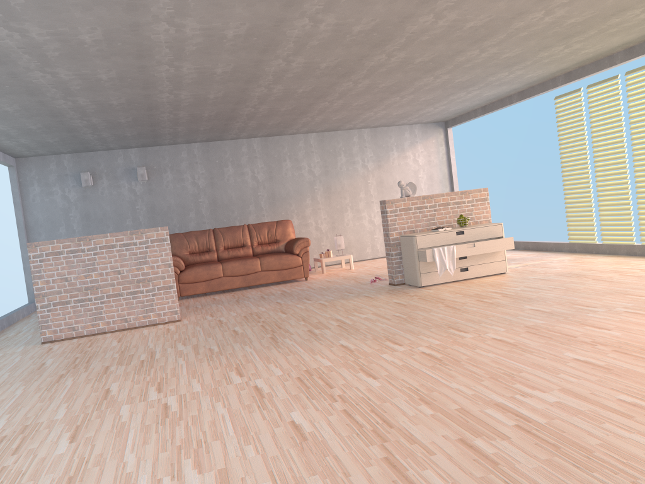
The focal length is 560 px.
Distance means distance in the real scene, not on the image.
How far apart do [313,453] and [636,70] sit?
6.29m

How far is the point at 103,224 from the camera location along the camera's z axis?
9358 mm

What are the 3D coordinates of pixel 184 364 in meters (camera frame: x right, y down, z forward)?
(-1.03, 0.91, 4.16)

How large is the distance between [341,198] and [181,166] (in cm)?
293

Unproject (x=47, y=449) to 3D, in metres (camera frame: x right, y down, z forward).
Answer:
(-1.36, 1.03, 2.76)

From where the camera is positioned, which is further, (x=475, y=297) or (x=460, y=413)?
(x=475, y=297)

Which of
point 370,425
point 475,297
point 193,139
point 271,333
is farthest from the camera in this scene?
point 193,139

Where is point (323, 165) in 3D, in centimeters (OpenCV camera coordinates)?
(2, -142, 1033)

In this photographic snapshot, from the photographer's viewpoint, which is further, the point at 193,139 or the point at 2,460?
the point at 193,139

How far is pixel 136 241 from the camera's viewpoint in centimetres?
603

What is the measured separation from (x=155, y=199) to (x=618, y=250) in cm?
713

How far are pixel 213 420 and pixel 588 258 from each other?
19.2ft

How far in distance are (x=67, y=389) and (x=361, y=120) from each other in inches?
269

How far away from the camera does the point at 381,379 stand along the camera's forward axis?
127 inches

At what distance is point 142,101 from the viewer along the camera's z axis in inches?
246

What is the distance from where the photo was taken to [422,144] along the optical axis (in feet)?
35.6

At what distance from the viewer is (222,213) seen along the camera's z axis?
987cm

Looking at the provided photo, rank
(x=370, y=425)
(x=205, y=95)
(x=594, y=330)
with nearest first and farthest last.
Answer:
(x=370, y=425), (x=594, y=330), (x=205, y=95)

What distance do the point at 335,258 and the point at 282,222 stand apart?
3.45 ft

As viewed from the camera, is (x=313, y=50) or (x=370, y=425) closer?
(x=370, y=425)

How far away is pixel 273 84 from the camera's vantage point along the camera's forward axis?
617 centimetres

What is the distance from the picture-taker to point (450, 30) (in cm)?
500

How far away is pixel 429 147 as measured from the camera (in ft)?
35.7
